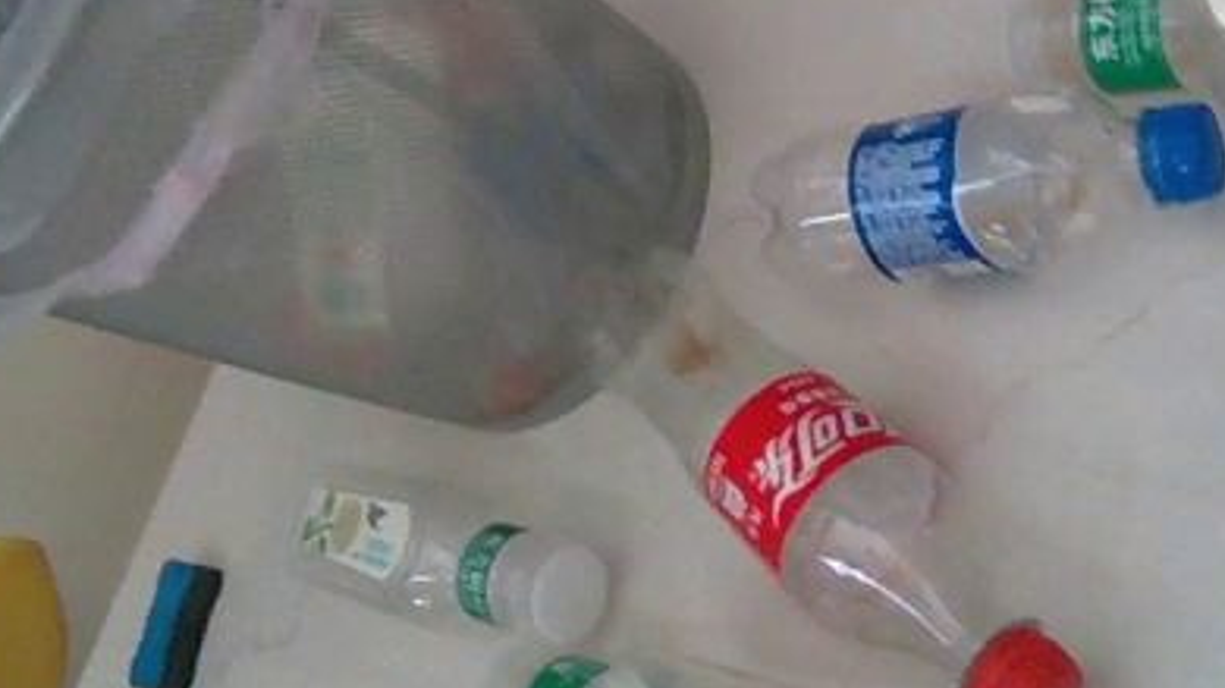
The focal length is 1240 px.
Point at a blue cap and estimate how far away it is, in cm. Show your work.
Pixel: (1179, 139)
Edge pixels: (1175, 104), (1188, 201)
Apparent size = √((1188 − 1175)² + (201 − 104)²) = 98 px
True size ≈ 2.9 cm
Depth = focal length × true size ÷ apparent size = 1240 × 2.9 ÷ 98 = 36.7 cm
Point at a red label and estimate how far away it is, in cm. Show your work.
Pixel: (802, 428)
Edge pixels: (728, 521), (851, 395)
Apparent size = √((851 − 728)² + (521 − 395)²) = 176 px
True size ≈ 5.8 cm
Depth = focal length × true size ÷ apparent size = 1240 × 5.8 ÷ 176 = 40.9 cm
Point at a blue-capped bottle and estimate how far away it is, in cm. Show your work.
Pixel: (969, 193)
Edge pixels: (774, 228), (1222, 147)
Apparent size = √((1222 − 774)² + (228 − 147)²) = 455 px
True size ≈ 15.1 cm
Depth = focal length × true size ÷ apparent size = 1240 × 15.1 ÷ 455 = 41.2 cm
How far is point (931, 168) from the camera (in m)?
0.402
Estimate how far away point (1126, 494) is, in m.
0.376
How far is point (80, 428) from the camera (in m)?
0.815
